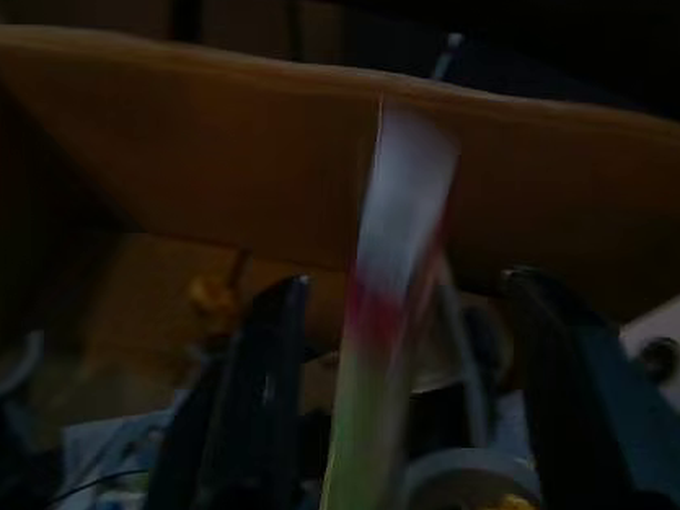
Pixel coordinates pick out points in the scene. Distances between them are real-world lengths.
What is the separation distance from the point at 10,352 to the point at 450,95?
0.935ft

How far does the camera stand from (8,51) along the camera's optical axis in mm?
326

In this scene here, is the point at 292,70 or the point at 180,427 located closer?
the point at 180,427

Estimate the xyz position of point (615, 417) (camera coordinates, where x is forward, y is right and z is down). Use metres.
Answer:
(0.071, 0.029, 0.017)

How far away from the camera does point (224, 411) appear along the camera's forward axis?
2.98 inches

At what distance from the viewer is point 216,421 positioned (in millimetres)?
76

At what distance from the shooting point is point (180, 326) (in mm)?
404

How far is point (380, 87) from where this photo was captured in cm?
30.6

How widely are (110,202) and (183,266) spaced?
0.196ft

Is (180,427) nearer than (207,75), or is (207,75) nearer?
(180,427)

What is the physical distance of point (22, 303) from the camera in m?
0.39

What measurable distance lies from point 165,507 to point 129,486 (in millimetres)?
285

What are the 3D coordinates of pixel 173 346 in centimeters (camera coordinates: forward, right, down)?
(39.8, -9.7, 5.3)

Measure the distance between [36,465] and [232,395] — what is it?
12.22 inches

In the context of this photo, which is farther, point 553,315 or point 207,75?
point 207,75

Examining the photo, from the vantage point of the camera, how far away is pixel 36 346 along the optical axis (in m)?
0.40

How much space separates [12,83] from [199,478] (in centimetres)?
33.3

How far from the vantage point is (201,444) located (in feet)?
0.25

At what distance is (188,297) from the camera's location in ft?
1.35

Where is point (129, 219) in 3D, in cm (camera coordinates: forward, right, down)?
(42.5, -13.3, -2.3)
